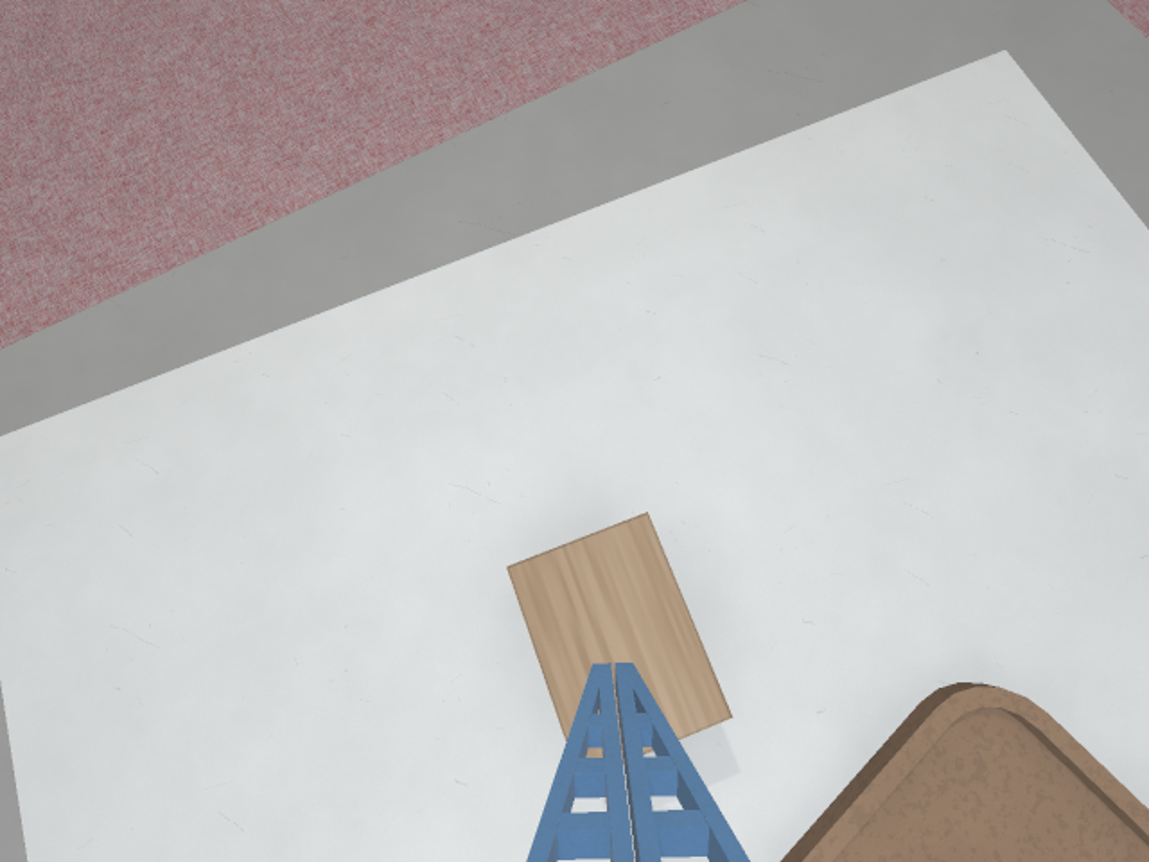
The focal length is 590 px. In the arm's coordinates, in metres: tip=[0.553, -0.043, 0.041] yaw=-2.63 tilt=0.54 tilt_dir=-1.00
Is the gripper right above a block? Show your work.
Block: at (616, 620)
Going straight down, the gripper lands at: (605, 648)
Offset right in the image: about 0.004 m
Offset up in the image: about 0.009 m
Image right, in the arm's axes = (cos(yaw), sin(yaw)) = (cos(-2.63), sin(-2.63)) = (-0.872, -0.490)
Image up, in the arm's axes = (-sin(yaw), cos(yaw)) = (0.490, -0.872)
Move = offset right * image right + offset up * image up = 0.004 * (-0.872, -0.490) + 0.009 * (0.490, -0.872) = (0.001, -0.010) m
Goal = tip + move = (0.553, -0.043) + (0.001, -0.010) = (0.554, -0.053) m
Length of the move = sqrt(0.001^2 + (-0.010)^2) = 0.010 m
Lined up (within 0.02 m)? 0.010 < 0.02, so yes
